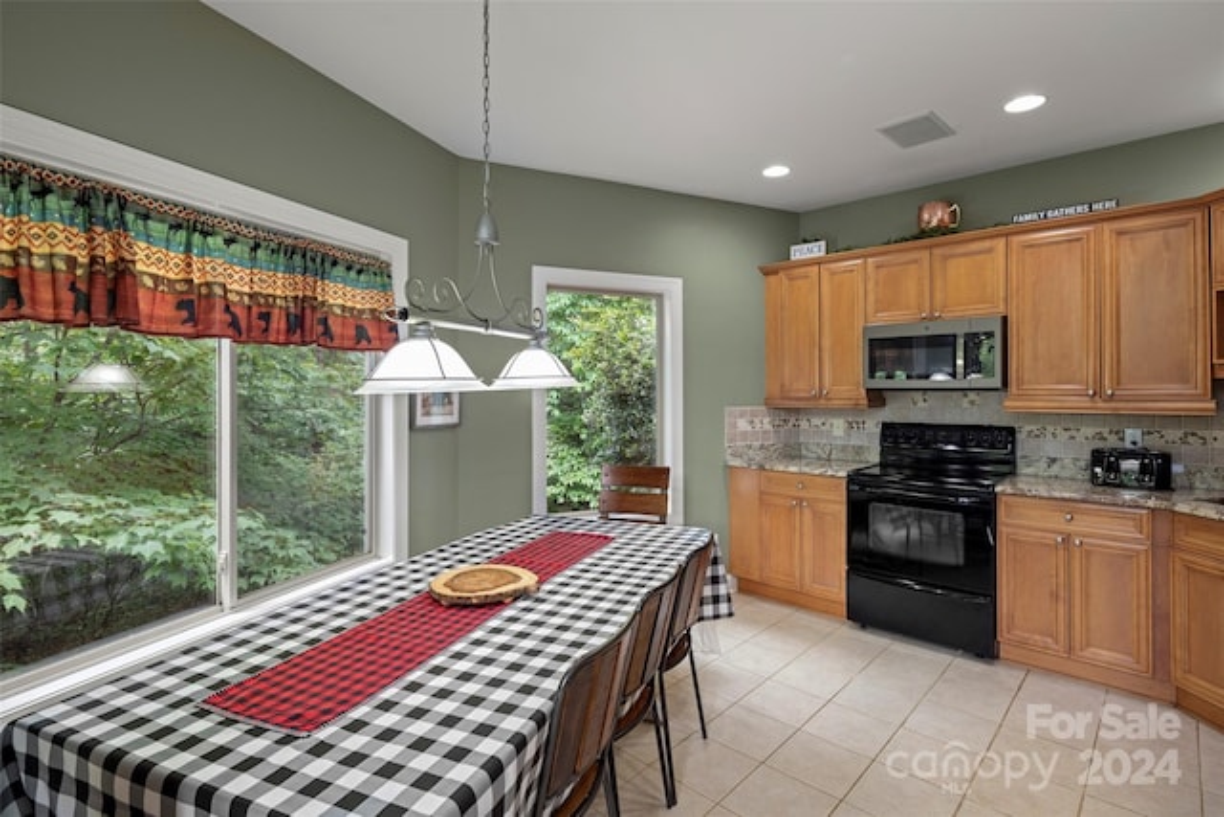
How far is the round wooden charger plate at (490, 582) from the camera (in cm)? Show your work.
Opposite edges: (428, 589), (539, 579)
Actual size ~ 34.6 cm
Apparent size = sqrt((539 - 428)**2 + (589 - 579)**2) = 111 px
Focal length ~ 610 px
Distance from the camera = focal length * actual size / apparent size = 610 * 34.6 / 111 = 190.1 cm
